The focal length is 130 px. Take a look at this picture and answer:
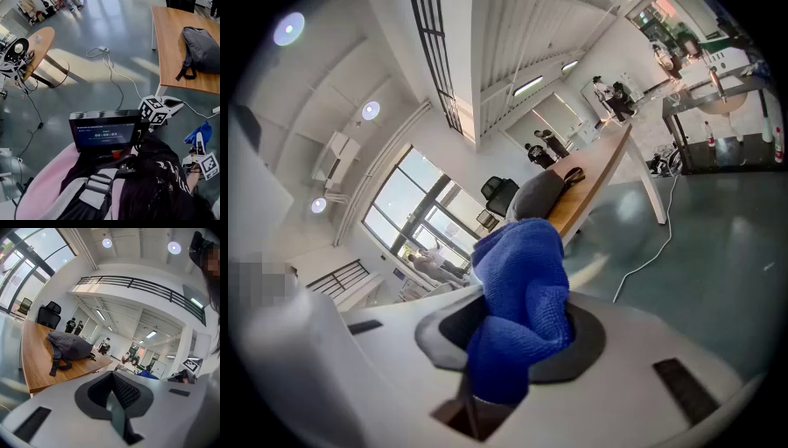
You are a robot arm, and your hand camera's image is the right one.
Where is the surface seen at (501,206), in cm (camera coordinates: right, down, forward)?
(-9.9, -19.9, 177.1)

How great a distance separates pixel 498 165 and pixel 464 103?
219.9 cm

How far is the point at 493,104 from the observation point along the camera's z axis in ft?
9.04

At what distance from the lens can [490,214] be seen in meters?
4.30

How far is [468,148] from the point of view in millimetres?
3851

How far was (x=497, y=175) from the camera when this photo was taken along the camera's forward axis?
4089 millimetres

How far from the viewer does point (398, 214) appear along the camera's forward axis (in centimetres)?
403.8

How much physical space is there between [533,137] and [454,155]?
2.70 meters

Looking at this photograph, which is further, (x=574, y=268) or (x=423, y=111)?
(x=423, y=111)

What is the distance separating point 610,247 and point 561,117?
17.354ft

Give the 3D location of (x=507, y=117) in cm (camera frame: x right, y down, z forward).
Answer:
(-4.4, -351.6, 386.9)

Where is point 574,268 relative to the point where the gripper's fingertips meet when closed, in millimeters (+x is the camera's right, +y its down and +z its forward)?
(734, 476, 1246)

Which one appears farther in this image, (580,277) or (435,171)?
(435,171)

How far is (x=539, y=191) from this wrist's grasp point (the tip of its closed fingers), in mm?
522

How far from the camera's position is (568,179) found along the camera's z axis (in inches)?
23.87

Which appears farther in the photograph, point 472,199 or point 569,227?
point 472,199

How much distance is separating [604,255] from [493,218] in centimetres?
351.8

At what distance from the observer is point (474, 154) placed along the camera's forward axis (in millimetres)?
3901

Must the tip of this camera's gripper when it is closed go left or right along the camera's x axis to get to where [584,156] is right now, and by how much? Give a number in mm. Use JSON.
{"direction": "right", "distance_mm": 466}

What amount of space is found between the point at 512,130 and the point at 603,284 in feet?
15.59

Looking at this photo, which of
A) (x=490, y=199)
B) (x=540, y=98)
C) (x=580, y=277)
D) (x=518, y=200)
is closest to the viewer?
(x=518, y=200)

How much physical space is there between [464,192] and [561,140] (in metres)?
3.98

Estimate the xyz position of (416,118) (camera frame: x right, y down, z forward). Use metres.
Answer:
(-2.990, -3.319, 3.154)

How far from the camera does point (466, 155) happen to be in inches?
152.72

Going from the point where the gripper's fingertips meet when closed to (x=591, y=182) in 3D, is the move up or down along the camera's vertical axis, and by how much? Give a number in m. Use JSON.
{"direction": "up", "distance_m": 0.204}

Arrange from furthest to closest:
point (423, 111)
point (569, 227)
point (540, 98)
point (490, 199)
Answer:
point (540, 98)
point (423, 111)
point (490, 199)
point (569, 227)

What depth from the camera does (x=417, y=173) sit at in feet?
13.17
